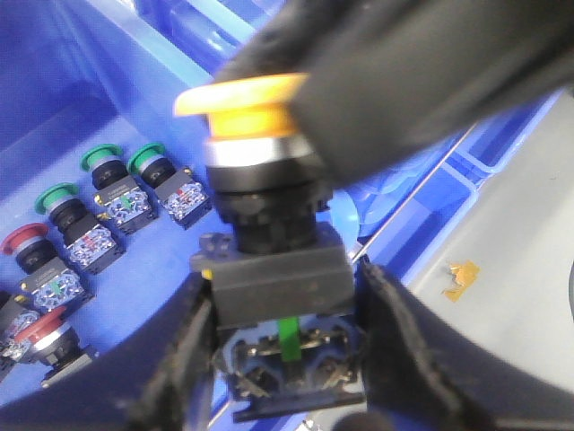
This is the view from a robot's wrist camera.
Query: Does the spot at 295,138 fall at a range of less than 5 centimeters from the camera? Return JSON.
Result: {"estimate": false}
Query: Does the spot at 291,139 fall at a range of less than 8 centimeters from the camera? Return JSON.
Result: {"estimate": false}
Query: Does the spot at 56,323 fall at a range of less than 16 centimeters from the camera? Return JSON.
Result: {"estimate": false}
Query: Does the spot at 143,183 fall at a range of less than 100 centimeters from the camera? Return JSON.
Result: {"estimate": true}
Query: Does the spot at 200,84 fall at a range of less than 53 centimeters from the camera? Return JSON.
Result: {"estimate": true}
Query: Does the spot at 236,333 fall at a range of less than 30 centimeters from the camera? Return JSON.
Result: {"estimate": true}
